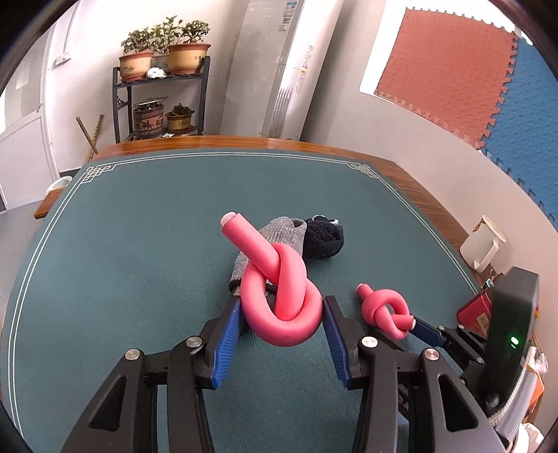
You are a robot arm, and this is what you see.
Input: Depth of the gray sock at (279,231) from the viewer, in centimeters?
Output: 20.1 cm
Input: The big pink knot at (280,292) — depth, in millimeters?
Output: 112 mm
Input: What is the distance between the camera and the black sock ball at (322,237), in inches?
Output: 8.8 in
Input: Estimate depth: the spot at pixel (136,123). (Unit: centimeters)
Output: 93.3 cm
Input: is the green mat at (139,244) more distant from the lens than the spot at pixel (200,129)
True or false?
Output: false
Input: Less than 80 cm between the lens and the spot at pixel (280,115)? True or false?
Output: false
